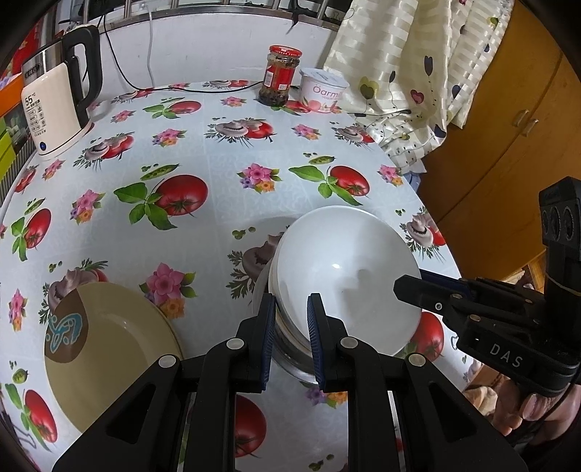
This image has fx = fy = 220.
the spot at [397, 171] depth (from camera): 0.37 meters
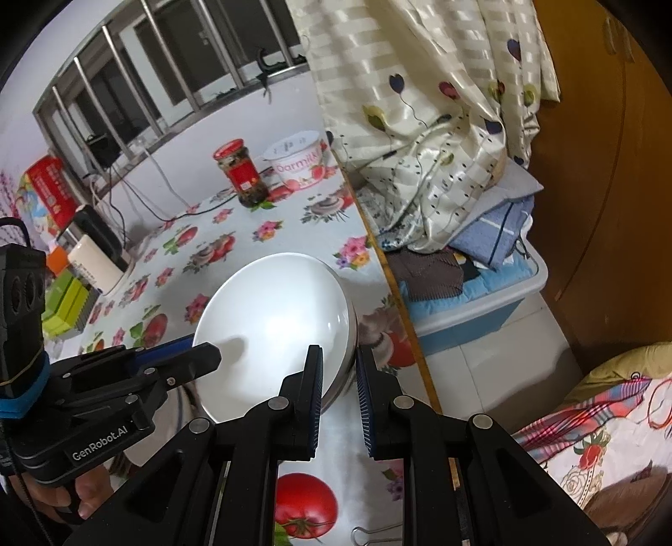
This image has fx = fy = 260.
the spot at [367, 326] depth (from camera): 0.25 meters
